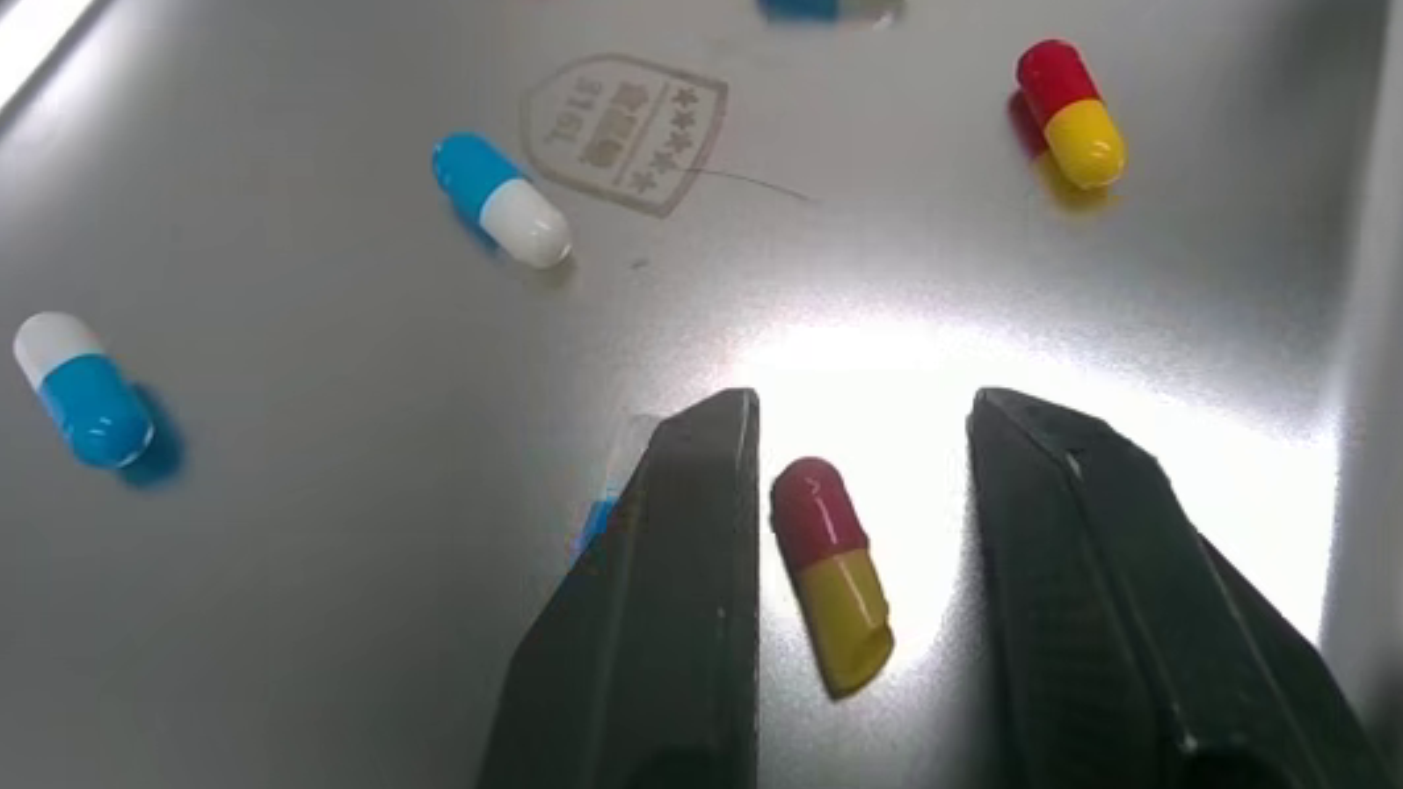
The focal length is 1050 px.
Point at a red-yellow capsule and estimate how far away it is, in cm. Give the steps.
Pixel: (834, 568)
Endpoints: (795, 460), (869, 683)
Size in the image = sqrt((869 - 795)^2 + (683 - 460)^2) = 235 px
Physical size ≈ 2.1 cm
Distance = focal length * physical size / size in the image = 1050 * 2.1 / 235 = 9.4 cm
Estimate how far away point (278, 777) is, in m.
0.092
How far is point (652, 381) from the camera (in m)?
0.108
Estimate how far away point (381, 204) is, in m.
0.118
